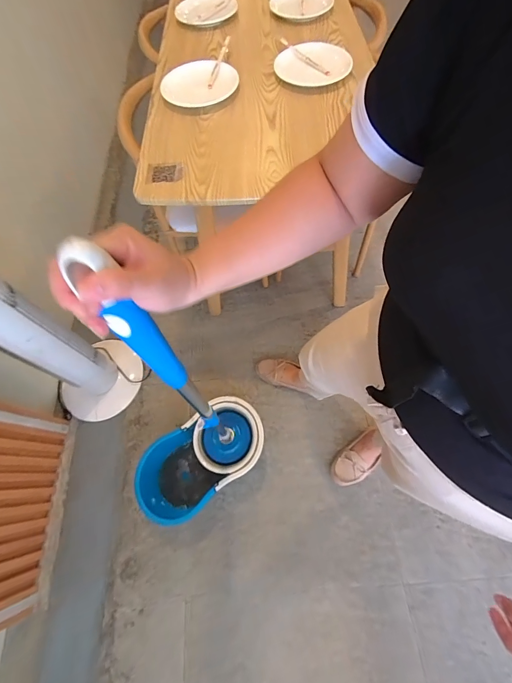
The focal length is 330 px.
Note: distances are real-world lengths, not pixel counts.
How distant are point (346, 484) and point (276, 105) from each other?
1.059m

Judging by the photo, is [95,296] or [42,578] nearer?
[95,296]

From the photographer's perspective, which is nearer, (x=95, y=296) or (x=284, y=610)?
(x=95, y=296)

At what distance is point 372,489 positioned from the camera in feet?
3.630

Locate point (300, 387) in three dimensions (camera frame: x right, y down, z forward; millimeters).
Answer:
(144, 112, 1139)

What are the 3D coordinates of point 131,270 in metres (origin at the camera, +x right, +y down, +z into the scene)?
(-0.087, -0.056, 0.226)

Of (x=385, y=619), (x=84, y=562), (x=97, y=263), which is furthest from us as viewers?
(x=84, y=562)

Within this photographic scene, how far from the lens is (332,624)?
1.027 meters

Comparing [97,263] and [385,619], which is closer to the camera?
[97,263]

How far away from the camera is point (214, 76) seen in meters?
0.706

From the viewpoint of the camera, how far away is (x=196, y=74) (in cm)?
70.3

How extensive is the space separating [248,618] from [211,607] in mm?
102

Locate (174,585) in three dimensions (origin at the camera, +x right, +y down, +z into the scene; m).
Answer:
(-0.229, 0.633, 1.079)

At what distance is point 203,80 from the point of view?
70.3 cm

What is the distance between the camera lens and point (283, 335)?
4.168 ft

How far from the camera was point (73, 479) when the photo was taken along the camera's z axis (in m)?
1.165

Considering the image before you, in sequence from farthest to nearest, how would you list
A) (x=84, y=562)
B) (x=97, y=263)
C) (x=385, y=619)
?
(x=84, y=562), (x=385, y=619), (x=97, y=263)

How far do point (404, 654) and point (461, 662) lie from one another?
0.435 ft

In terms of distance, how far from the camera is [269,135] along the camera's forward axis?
0.674m

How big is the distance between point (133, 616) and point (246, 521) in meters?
0.369

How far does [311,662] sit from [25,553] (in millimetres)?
791

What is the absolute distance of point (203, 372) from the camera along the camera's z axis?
1.229m

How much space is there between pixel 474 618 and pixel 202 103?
1449 millimetres
